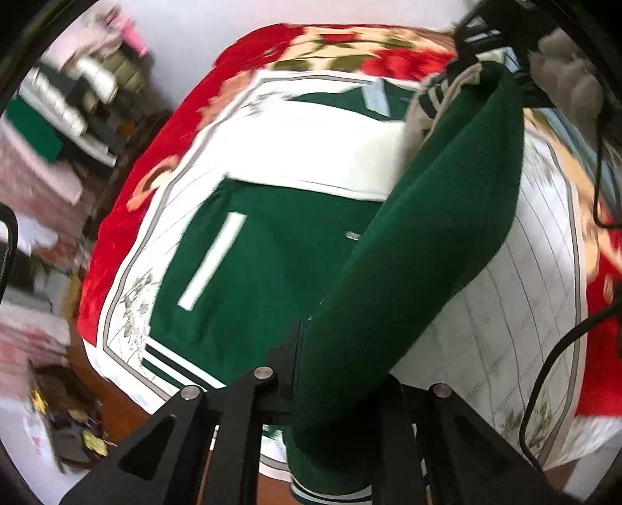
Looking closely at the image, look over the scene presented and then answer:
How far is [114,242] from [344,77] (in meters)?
0.72

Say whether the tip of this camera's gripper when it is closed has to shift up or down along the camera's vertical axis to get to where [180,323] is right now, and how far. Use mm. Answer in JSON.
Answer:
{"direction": "down", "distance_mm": 57}

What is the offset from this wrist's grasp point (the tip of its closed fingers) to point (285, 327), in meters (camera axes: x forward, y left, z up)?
(0.162, 0.032, -0.045)

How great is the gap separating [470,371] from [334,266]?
0.24 meters

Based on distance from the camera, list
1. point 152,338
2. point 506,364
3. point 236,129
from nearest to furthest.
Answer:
point 506,364, point 152,338, point 236,129

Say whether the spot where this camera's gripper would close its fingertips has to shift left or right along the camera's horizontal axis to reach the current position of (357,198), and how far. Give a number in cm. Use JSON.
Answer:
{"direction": "right", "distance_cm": 6.8}

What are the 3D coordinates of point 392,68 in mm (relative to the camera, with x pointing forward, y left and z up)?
(473, -221, 538)

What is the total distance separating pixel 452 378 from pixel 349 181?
0.32 metres

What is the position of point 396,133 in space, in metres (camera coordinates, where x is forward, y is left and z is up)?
(0.363, -0.149, 0.230)

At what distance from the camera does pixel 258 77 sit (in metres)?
0.57

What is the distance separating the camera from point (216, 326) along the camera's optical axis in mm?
306

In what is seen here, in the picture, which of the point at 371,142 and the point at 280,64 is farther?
the point at 280,64

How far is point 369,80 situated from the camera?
0.48 metres

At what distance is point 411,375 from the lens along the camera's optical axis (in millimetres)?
261

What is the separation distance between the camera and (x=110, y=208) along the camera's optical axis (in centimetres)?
120.6

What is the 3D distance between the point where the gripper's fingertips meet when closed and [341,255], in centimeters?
20.7

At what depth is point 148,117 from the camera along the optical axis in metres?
1.43

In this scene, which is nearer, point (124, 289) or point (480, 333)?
point (480, 333)

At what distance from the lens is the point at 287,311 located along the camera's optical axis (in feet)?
0.99

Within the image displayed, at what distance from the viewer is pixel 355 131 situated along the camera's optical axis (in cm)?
38.4

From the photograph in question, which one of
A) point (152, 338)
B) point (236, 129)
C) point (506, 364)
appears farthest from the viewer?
point (236, 129)

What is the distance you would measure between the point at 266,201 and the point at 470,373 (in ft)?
1.31

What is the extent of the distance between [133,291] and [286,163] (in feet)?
1.26

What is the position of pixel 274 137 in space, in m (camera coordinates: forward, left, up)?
(0.431, 0.075, 0.252)

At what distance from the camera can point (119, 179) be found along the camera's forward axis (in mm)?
1277

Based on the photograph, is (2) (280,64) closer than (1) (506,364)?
No

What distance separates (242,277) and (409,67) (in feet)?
2.28
